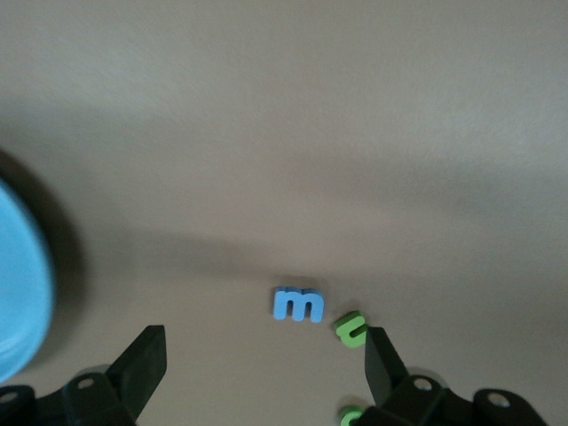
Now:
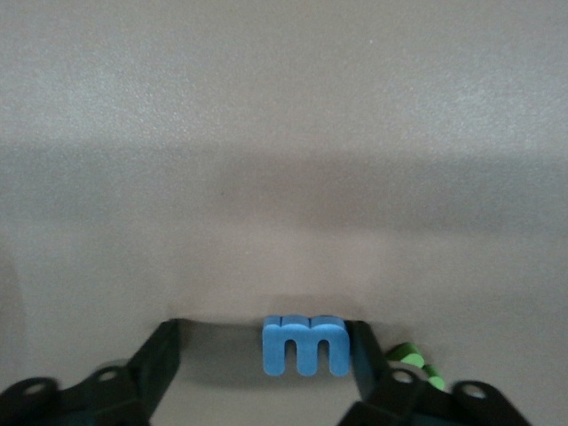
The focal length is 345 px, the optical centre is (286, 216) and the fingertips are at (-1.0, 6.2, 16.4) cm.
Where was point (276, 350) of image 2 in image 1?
[282, 306]
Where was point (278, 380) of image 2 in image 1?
[279, 322]
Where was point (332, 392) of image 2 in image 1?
[309, 331]
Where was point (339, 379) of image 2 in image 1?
[314, 324]
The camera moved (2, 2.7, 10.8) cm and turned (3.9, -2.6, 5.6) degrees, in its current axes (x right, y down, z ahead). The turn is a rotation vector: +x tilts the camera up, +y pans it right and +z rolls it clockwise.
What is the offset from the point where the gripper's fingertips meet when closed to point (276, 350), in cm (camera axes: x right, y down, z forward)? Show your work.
Match in image 1: (282, 306)
Lens distortion: small
With the camera's turn undone = (282, 306) rotated by (-3.9, 2.6, -5.6) degrees = (308, 331)
Parallax in x = 308 − 276 = 32 px
Pixels from centre = 308 − 286 = 22 px
Depth = (focal length × move right − pixels from centre × move ahead) ÷ parallax = (345 × 2 − 22 × 10.8) ÷ 32 = (690 − 237.6) ÷ 32 = 452.4 ÷ 32 = 14.1 cm
Right of the camera = (x − centre x) × depth ÷ focal length = (276 − 286) × 14.1 ÷ 345 = -0.4 cm
Down from the camera = (y − centre y) × depth ÷ focal length = (350 − 216) × 14.1 ÷ 345 = 5.5 cm
Offset = (right, down, depth) − fingertips = (-0.4, 5.5, 14.1) − (-1.0, 6.2, 16.4) = (0.6, -0.7, -2.3) cm
Would the fingertips close on that exact spot? yes
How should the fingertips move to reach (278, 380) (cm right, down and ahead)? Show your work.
Match in image 1: (279, 322)
Lens distortion: small
With the camera's turn undone = (279, 322) rotated by (-3.9, 2.6, -5.6) degrees = (306, 348)
Parallax in y = 348 − 380 = -32 px
Pixels from centre = 348 − 216 = 132 px
Depth = (focal length × move down − pixels from centre × move ahead) ÷ parallax = (345 × 2.7 − 132 × 10.8) ÷ (-32) = (931.5 − 1425.6) ÷ (-32) = -494.1 ÷ (-32) = 15.4 cm
Right of the camera = (x − centre x) × depth ÷ focal length = (278 − 286) × 15.4 ÷ 345 = -0.4 cm
Down from the camera = (y − centre y) × depth ÷ focal length = (380 − 216) × 15.4 ÷ 345 = 7.3 cm
Offset = (right, down, depth) − fingertips = (-0.4, 7.3, 15.4) − (-1.0, 6.2, 16.4) = (0.6, 1.1, -1.0) cm
Would the fingertips close on that exact spot? maybe
